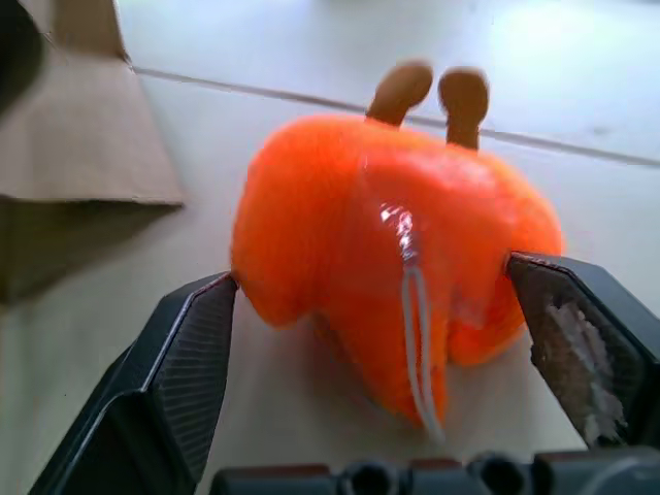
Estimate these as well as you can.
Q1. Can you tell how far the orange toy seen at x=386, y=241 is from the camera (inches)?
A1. 3.6

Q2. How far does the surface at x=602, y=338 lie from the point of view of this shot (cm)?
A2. 6.6

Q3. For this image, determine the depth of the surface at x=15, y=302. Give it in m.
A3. 0.132

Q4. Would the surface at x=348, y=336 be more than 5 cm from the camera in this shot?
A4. Yes.

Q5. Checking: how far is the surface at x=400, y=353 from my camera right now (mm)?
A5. 89

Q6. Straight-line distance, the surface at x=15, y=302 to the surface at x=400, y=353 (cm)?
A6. 12.6

